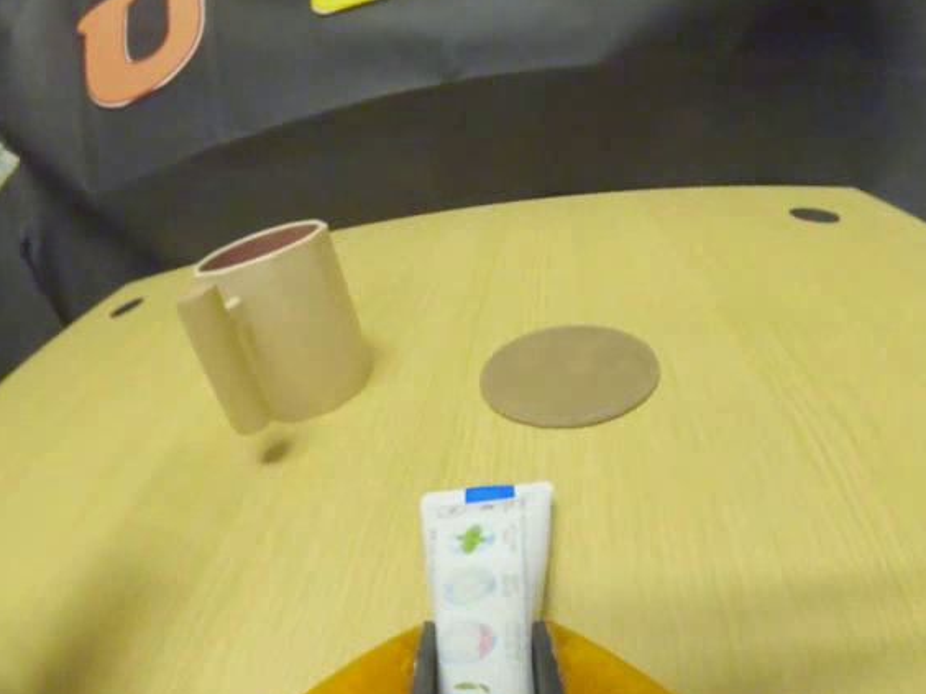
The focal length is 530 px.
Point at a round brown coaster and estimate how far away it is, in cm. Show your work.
Location: (568, 376)
Edges: (481, 376), (659, 376)
Span in pixels = 659 - 481 = 178 px
True span: about 9.6 cm
Distance from the camera = focal length * true span / span in pixels = 530 * 9.6 / 178 = 28.6 cm
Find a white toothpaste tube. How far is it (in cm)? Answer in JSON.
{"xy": [481, 524], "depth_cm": 16.6}
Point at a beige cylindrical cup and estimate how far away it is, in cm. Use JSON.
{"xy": [270, 319], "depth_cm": 24.4}
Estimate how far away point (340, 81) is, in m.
0.52
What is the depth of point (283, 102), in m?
0.54
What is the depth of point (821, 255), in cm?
37.6
